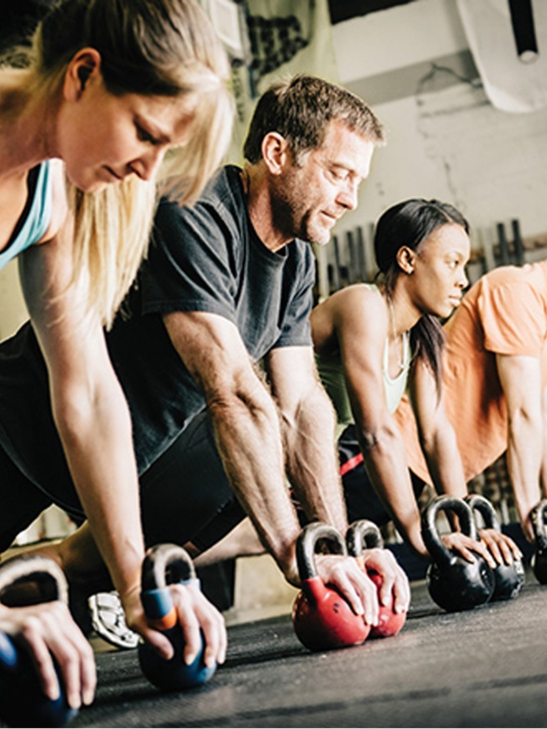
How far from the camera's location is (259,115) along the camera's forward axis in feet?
7.68

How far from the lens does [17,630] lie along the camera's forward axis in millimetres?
1041

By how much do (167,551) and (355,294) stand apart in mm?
1576

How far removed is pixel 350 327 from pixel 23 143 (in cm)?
143

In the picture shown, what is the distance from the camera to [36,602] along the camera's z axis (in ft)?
5.06

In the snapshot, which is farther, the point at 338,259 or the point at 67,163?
the point at 338,259

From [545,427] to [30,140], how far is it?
2577 mm

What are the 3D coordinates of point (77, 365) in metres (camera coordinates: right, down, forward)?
(-0.28, 0.00, 1.44)

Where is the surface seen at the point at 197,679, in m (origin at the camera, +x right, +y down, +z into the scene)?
(-0.10, 0.41, 1.29)

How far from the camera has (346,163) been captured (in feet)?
7.20

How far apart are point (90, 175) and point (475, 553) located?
1307 millimetres

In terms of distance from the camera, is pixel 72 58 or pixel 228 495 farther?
pixel 228 495

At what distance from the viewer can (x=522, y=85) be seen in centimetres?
604

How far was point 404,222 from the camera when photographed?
3.00 m

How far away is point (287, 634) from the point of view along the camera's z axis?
7.81 ft

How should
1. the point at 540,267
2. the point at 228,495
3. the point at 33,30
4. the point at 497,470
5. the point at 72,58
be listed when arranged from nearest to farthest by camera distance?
the point at 72,58, the point at 228,495, the point at 540,267, the point at 33,30, the point at 497,470

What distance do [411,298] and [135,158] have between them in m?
1.79

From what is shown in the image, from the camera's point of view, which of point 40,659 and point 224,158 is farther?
point 224,158

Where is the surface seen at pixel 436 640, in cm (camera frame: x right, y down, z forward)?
(25, 43, 155)

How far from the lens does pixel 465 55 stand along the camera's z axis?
6285 millimetres

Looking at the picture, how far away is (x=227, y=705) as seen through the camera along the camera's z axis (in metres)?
1.11

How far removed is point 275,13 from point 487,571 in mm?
4774

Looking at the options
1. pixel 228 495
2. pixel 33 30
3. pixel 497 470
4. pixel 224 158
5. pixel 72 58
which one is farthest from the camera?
pixel 497 470
